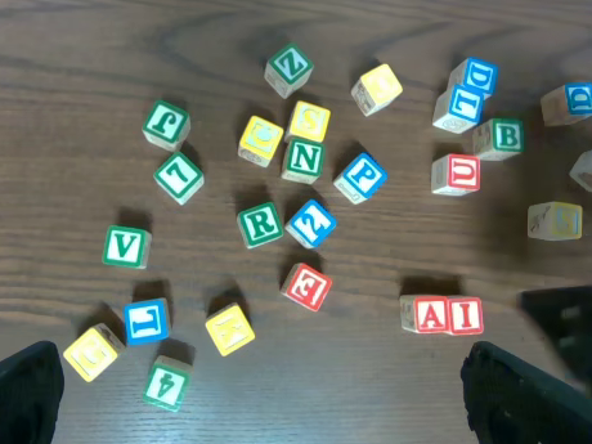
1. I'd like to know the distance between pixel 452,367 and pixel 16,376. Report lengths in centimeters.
38.3
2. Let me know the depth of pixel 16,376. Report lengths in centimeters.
7.5
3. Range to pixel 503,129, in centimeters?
39.3
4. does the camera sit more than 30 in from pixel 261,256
no
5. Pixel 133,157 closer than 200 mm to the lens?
no
